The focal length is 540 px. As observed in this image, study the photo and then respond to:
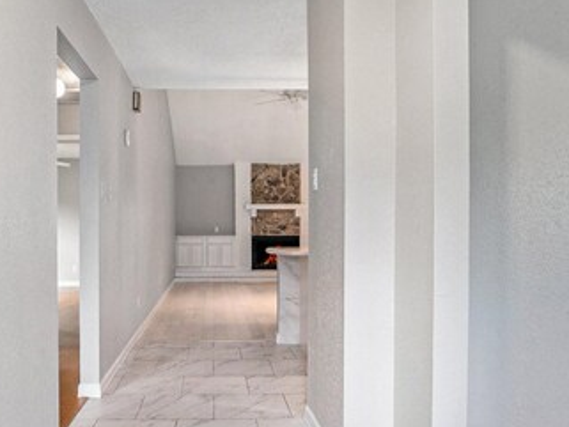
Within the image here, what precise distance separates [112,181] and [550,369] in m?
3.01

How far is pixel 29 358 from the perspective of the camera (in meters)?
2.08

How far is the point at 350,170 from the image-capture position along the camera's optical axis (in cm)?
230

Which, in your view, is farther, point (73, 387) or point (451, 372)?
point (73, 387)

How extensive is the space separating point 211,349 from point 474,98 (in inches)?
126

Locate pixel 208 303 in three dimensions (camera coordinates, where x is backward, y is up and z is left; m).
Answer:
(-7.28, -1.24, 1.06)

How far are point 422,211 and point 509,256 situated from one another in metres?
0.52

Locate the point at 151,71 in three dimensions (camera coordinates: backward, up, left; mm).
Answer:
(-4668, 1219, 1162)

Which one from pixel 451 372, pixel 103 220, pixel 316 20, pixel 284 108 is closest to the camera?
pixel 451 372

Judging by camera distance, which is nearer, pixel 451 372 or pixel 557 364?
pixel 451 372

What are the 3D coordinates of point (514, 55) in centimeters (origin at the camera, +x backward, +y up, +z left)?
(-231, 62, -91)

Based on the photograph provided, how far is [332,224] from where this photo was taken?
255 cm

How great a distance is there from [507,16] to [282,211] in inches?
337

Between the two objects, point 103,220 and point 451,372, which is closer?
point 451,372

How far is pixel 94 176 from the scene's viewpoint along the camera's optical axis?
345 centimetres

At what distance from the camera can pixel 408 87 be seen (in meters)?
2.17

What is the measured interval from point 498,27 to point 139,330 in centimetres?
405

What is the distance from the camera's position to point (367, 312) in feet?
7.49

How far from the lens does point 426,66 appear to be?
6.56ft

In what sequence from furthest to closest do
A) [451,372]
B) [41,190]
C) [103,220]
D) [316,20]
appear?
1. [103,220]
2. [316,20]
3. [41,190]
4. [451,372]

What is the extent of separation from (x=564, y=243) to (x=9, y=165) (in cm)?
221

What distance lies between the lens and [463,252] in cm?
192

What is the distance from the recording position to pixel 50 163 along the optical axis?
239 centimetres
